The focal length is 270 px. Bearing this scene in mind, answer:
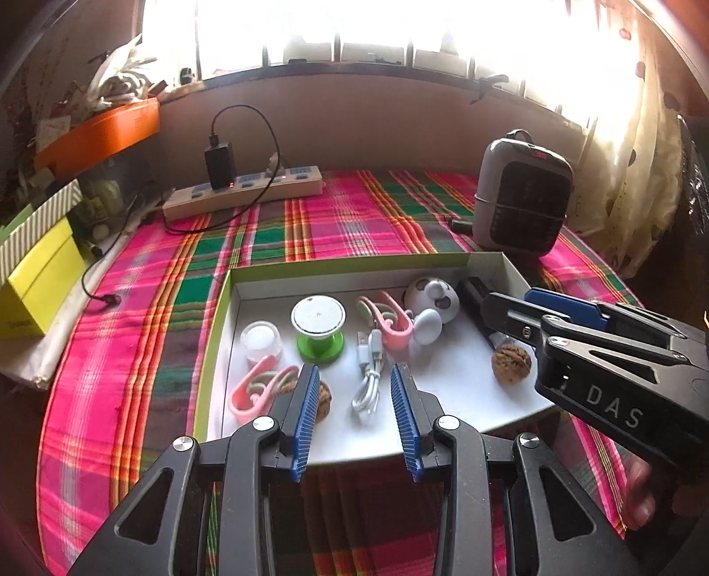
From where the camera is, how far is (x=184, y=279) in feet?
0.786

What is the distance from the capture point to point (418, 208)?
1.181ft

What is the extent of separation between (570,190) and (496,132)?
0.356m

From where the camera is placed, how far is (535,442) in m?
0.061

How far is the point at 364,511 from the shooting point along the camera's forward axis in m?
0.114

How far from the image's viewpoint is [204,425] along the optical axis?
115 millimetres

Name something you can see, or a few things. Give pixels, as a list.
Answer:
- yellow box [37,284]

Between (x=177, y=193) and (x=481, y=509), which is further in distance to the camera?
(x=177, y=193)

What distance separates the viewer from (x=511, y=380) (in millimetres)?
156

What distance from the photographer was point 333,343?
18.5 centimetres

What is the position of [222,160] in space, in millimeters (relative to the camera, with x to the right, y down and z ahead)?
(-191, -204, 325)

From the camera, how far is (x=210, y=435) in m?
0.120

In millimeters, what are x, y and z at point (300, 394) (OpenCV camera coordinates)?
(-19, 33, 93)

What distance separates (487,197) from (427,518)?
284mm

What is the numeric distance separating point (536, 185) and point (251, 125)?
47.9 centimetres

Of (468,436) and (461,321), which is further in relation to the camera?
(461,321)

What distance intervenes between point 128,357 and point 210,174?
11.28 inches

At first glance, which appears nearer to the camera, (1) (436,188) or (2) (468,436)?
(2) (468,436)
